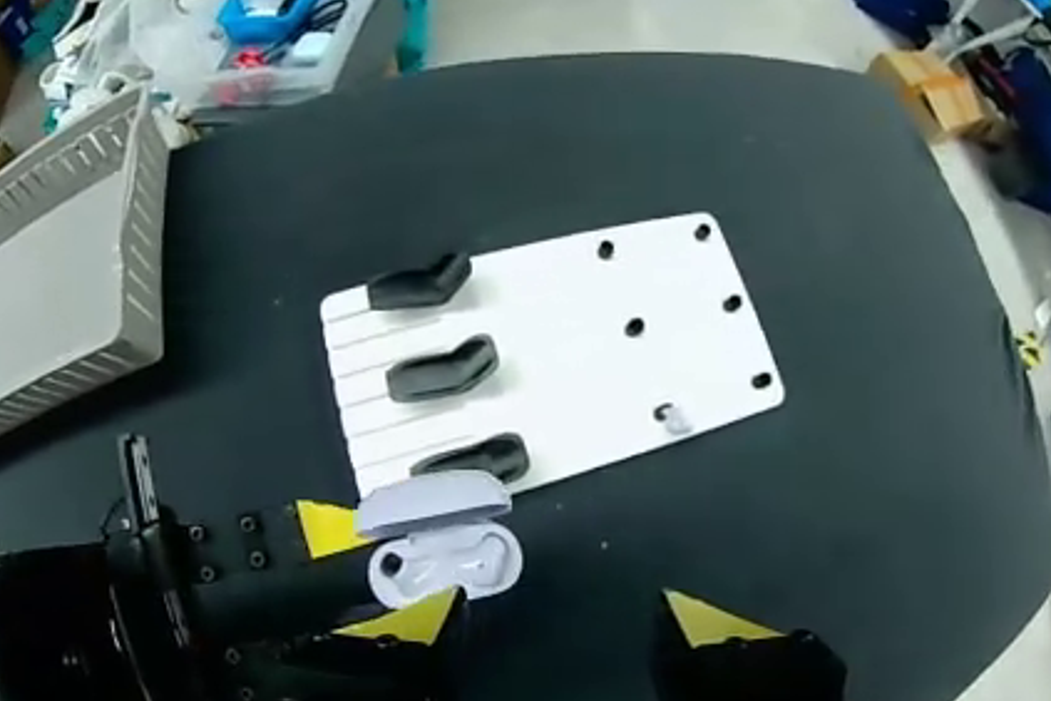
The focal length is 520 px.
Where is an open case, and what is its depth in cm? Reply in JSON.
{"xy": [441, 538], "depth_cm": 15.7}
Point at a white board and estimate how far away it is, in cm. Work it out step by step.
Position in the image: (602, 306)
Opposite edges: (520, 246), (581, 474)
Span in the image = sqrt((581 - 520)**2 + (474 - 246)**2) = 236 px
Physical span ~ 16.1 cm
Distance from the camera = focal length * physical span / span in the image = 520 * 16.1 / 236 = 35.5 cm
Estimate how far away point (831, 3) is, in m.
1.74
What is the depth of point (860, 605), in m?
0.35
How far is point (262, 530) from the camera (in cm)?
14.7
